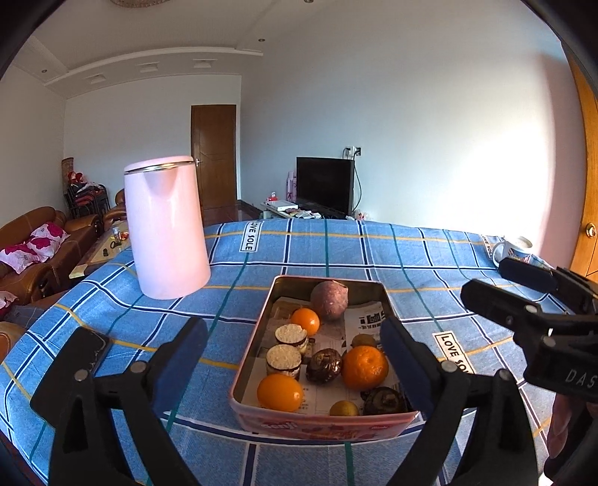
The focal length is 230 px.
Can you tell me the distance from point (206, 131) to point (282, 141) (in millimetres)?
1990

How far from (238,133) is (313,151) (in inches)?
101.19

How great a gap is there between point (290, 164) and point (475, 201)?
6.884 feet

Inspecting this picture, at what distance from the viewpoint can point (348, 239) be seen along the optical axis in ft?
1.530

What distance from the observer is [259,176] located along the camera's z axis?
3447mm

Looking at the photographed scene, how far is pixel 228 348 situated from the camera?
240 millimetres

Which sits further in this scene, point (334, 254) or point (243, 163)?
point (243, 163)

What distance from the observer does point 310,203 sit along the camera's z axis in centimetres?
211.7

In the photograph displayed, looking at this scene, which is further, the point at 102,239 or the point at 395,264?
the point at 102,239

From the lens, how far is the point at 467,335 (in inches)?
9.43

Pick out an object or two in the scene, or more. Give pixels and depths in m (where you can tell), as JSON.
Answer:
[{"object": "pink tin", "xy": [321, 424], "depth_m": 0.129}, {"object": "pink kettle", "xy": [166, 228], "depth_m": 0.292}, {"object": "dark phone", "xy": [90, 351]}, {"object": "printed mug", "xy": [514, 249]}, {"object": "purple round fruit", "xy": [330, 300], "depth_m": 0.268}]

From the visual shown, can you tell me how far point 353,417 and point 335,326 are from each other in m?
0.156

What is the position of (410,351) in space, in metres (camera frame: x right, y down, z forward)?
(0.048, 0.039, 0.078)

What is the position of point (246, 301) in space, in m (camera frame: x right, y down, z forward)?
(-0.067, 0.067, 0.326)

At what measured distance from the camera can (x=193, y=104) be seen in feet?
10.581

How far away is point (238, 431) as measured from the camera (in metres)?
0.148

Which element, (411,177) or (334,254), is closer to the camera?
(334,254)

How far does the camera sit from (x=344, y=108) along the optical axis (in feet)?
5.361
